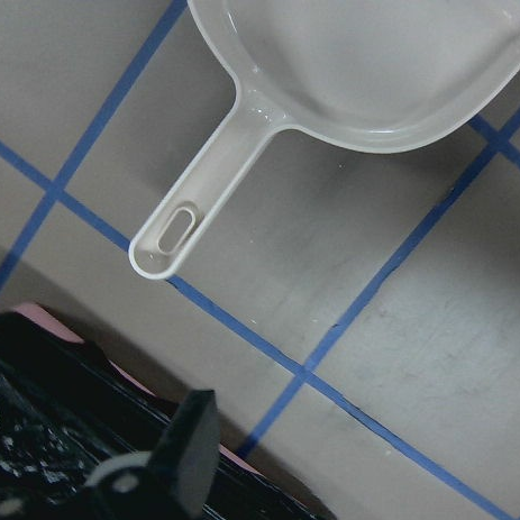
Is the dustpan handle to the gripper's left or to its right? Left.
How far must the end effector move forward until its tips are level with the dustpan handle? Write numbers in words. Seven inches.
